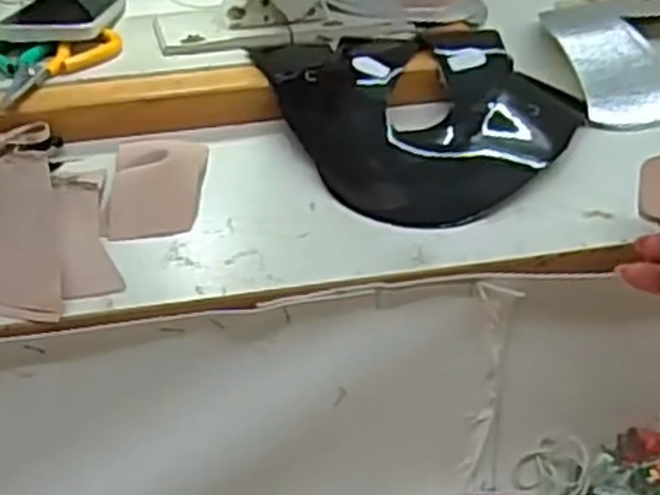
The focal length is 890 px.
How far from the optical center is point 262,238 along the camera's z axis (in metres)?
0.530

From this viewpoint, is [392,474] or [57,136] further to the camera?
[57,136]

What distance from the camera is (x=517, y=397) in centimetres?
56.5

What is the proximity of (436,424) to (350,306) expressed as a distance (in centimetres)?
9.2

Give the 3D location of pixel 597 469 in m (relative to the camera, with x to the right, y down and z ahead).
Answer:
(0.153, 0.129, 0.532)

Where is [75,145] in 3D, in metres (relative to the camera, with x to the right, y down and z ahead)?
(-0.173, -0.070, 0.595)

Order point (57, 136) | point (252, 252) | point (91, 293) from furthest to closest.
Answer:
1. point (57, 136)
2. point (252, 252)
3. point (91, 293)

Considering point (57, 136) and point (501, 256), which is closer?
point (501, 256)

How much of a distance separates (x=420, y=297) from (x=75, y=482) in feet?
0.723

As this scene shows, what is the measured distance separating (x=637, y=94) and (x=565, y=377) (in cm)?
22.0

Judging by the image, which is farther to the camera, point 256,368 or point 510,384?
point 510,384

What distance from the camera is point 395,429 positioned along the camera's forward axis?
0.526 m

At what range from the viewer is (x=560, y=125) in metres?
0.628

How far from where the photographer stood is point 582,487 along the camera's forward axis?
0.534m

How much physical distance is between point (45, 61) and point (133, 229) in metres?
0.201

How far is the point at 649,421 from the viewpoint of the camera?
22.27 inches

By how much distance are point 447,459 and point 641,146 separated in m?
0.258

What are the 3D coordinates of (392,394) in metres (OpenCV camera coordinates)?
(0.036, 0.086, 0.522)

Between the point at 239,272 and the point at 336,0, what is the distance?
333 millimetres

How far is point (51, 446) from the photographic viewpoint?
0.468 m

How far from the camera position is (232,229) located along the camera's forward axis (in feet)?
1.762

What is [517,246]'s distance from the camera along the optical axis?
53.2 cm

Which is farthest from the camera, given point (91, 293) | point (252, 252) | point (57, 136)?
point (57, 136)
